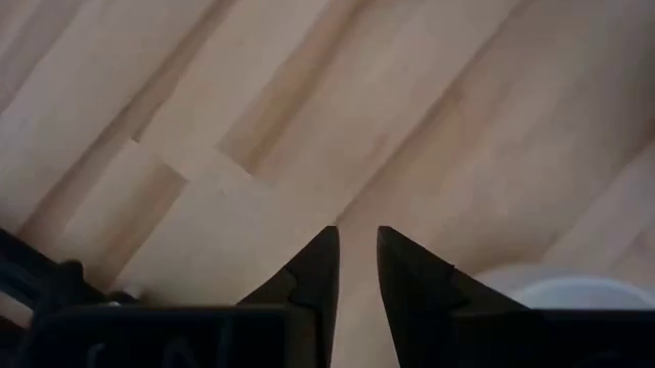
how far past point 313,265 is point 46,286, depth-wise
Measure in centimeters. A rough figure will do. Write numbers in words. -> Thirteen centimetres
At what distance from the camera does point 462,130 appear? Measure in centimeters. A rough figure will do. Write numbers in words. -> Twenty-three centimetres
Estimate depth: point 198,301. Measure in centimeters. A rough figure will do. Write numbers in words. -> Twenty-three centimetres
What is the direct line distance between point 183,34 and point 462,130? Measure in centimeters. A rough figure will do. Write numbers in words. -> Nineteen centimetres
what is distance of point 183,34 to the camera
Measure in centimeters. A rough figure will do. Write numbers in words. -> Twenty centimetres
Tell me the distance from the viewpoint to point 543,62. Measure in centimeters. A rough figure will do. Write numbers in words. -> Twenty-two centimetres
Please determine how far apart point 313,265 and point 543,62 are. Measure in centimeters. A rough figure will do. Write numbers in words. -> Twenty-three centimetres
